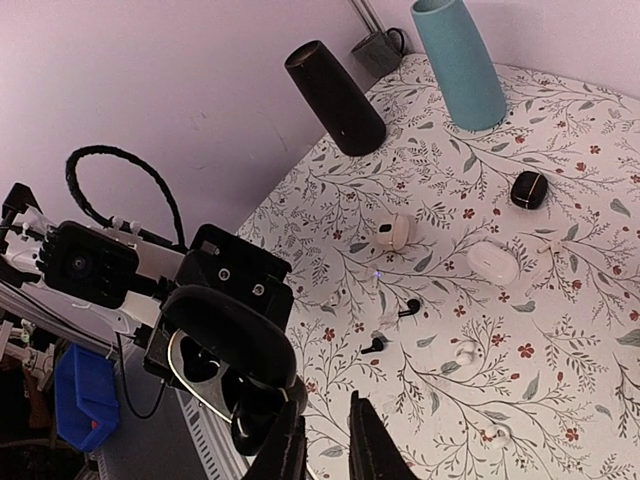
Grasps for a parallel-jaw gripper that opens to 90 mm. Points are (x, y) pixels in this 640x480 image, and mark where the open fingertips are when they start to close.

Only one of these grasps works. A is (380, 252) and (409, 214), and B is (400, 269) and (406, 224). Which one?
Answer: A

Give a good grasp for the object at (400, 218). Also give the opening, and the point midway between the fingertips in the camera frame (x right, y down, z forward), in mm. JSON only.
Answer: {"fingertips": [[376, 249], [416, 220]], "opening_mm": 71, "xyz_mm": [106, -4, 469]}

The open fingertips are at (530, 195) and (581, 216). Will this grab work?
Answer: No

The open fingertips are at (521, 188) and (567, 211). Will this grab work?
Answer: No

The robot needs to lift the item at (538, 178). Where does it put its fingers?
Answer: [[519, 221], [539, 169]]

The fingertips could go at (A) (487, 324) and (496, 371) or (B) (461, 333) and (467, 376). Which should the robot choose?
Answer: B

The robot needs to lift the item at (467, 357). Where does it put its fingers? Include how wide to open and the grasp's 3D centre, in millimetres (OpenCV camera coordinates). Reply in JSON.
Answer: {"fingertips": [[462, 330], [466, 379]], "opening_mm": 56, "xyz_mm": [157, 127, 336]}

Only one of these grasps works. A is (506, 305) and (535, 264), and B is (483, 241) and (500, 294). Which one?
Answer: B

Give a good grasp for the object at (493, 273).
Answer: [[479, 286], [508, 247]]

